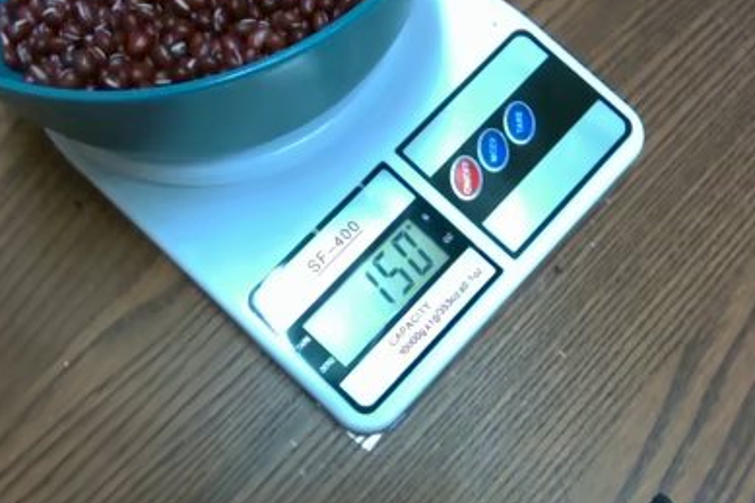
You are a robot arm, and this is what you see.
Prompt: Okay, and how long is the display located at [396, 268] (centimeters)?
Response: About 5.1 centimeters.

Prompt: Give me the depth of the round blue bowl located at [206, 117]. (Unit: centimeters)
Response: About 15.3 centimeters.

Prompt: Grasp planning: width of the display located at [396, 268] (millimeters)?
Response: About 20 millimeters.

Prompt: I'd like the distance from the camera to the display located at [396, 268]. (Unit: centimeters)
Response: About 21.2 centimeters.

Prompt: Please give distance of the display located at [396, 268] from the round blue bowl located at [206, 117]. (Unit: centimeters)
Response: About 8.4 centimeters.

